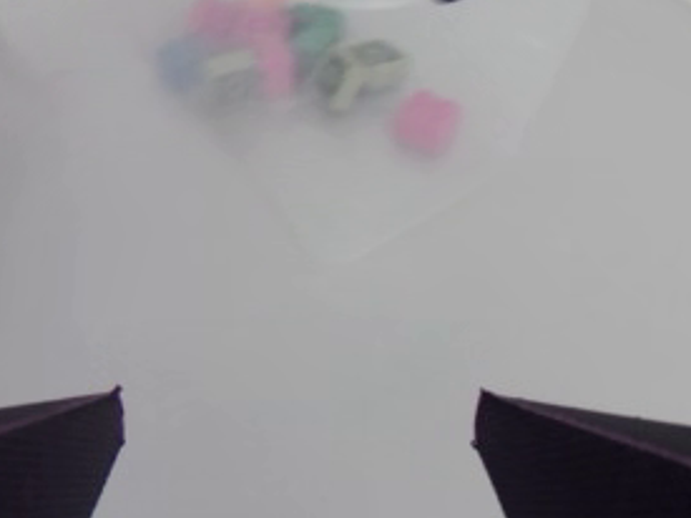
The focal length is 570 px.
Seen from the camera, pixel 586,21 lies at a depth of 47 centimetres.
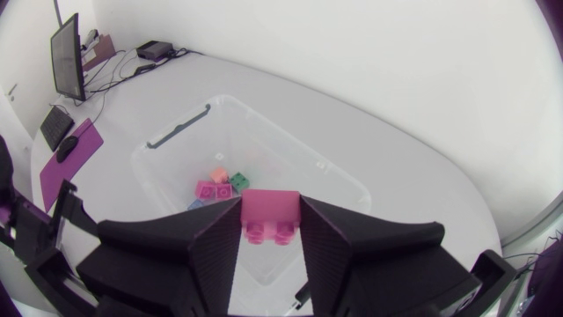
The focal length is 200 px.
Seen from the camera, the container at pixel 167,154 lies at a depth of 29 centimetres.
